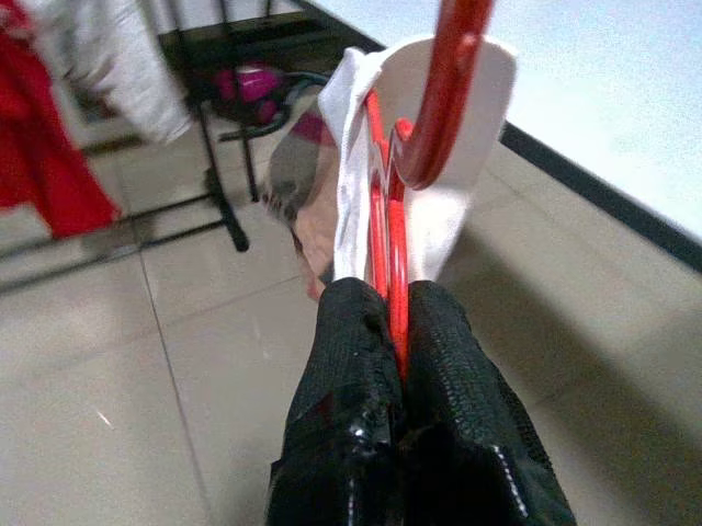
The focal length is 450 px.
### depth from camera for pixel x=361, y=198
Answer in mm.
120 mm

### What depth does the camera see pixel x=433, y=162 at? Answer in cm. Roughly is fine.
7 cm

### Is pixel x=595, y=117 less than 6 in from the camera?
no

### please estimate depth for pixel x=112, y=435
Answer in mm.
847 mm

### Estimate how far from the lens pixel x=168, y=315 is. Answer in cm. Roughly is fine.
103 cm

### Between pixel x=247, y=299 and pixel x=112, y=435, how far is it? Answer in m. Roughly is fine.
0.38 m

